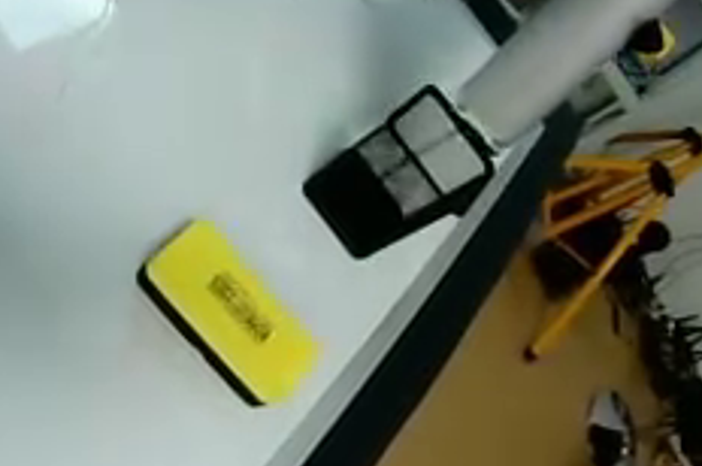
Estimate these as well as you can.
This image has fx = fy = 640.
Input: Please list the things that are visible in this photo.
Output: The photo shows a yellow eraser, a black-framed object with pale panels, a pale cylindrical part, a white surface with a dark edge, an orange-yellow tripod-like stand and what appears to be a shoe.
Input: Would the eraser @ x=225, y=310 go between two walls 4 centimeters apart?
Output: no
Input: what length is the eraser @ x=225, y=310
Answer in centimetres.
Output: 11.5 centimeters
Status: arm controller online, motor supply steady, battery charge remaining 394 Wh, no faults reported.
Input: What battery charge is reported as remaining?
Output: The remaining battery charge is reported as 394 Wh.
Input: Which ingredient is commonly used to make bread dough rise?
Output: Yeast
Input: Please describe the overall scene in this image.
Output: A white surface with a dark edge fills much of the tilted view, and a yellow eraser lies on it near a black-framed object with pale panels. A pale cylindrical part extends from that object towards the upper right. Beyond the edge, a brownish floor and an orange-yellow tripod-like stand can be seen.
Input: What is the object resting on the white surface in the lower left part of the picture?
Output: A yellow eraser
